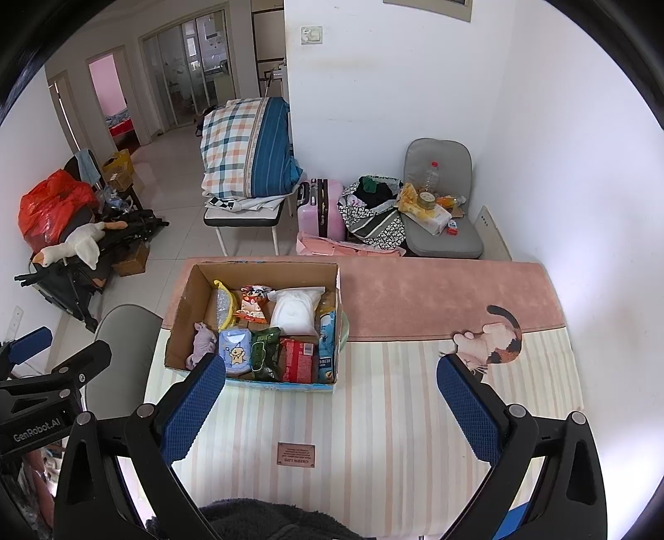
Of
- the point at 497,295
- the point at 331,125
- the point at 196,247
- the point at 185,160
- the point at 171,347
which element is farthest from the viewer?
the point at 185,160

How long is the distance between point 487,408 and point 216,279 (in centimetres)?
61.1

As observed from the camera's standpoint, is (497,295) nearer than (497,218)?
Yes

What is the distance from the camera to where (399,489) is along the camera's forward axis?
0.365 m

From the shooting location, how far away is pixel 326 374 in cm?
47.7

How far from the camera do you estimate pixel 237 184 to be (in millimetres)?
1150

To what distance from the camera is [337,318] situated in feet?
1.594

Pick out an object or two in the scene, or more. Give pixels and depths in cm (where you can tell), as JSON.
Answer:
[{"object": "orange snack bag", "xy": [250, 305], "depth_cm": 54.7}, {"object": "bubble-wrap bag", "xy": [225, 305], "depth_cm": 55.0}, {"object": "grey chair", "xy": [120, 332], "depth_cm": 46.3}, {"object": "lilac cloth", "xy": [202, 340], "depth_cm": 49.5}, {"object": "blue tissue pack", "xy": [236, 351], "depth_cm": 49.6}, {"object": "dark fluffy cloth", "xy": [266, 519]}]

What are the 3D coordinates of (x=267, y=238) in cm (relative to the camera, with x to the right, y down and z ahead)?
(-42.9, -30.1, 171.7)

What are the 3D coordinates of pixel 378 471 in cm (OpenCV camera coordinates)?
(9.5, 36.9, 39.1)

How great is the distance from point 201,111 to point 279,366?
456.9 centimetres

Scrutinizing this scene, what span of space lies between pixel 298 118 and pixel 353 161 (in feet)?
1.200

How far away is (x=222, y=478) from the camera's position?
370 mm

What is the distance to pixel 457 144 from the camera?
3.412ft

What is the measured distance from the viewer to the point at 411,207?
114.8 cm

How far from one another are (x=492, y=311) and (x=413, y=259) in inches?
10.53

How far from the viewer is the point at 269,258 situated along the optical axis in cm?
68.5

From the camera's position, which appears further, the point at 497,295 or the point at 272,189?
the point at 272,189
